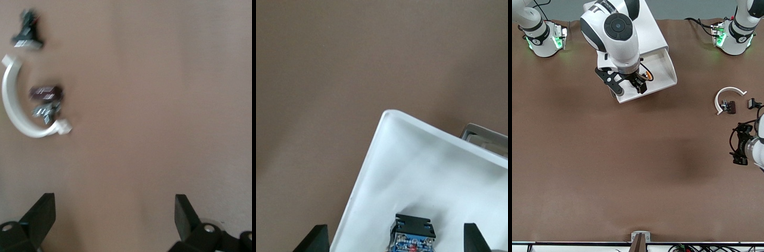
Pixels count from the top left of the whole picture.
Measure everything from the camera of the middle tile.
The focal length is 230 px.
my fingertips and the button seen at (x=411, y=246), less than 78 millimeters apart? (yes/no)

yes

